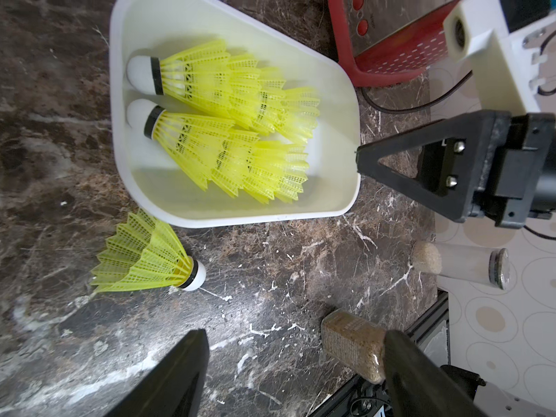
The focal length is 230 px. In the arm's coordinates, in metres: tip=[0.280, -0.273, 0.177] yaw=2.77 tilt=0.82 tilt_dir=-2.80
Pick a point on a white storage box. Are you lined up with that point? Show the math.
White storage box: pixel (155, 28)
Going straight down, the gripper lands at: (192, 273)
Gap right in the picture ≈ -0.033 m
Gap up in the picture ≈ 0.183 m
Picture right, in the arm's axes = (cos(yaw), sin(yaw)) = (cos(2.77), sin(2.77)) = (-0.932, 0.363)
Picture up, in the arm's axes = (-sin(yaw), cos(yaw)) = (-0.363, -0.932)
Move = gap right × picture right + gap up × picture up = -0.033 × (-0.932, 0.363) + 0.183 × (-0.363, -0.932) = (-0.036, -0.183) m
Target = tip + move = (0.280, -0.273) + (-0.036, -0.183) = (0.244, -0.456) m
Length of the move = √((-0.036)² + (-0.183)²) = 0.187 m
Lined up (within 0.02 m)? 0.187 ≥ 0.02, so no
